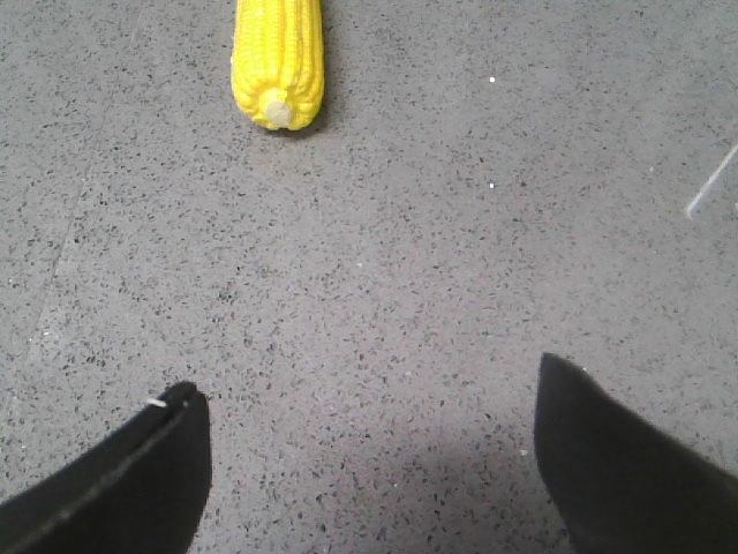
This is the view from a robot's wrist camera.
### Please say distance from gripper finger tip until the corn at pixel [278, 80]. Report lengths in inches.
From the fingertips, the distance to the corn at pixel [278, 80] comes to 8.7 in.

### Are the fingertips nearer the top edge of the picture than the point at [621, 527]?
Yes.

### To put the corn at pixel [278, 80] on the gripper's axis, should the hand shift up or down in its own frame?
For pointing at the corn at pixel [278, 80], the required vertical shift in the gripper frame is up.

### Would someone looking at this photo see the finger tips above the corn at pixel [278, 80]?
No.

